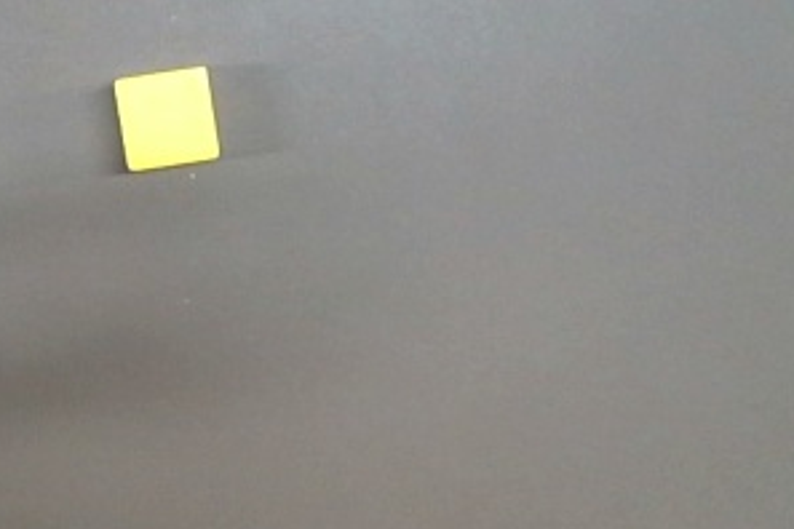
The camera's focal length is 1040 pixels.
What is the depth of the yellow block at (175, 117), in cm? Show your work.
True span ≈ 5.0 cm
Endpoints: (120, 126), (212, 112)
Span in the image = sqrt((212 - 120)^2 + (126 - 112)^2) = 93 px
Distance = focal length * true span / span in the image = 1040 * 5.0 / 93 = 55.9 cm
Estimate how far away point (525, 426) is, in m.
0.633
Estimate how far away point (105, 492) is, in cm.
63.3
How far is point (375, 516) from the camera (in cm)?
64.0
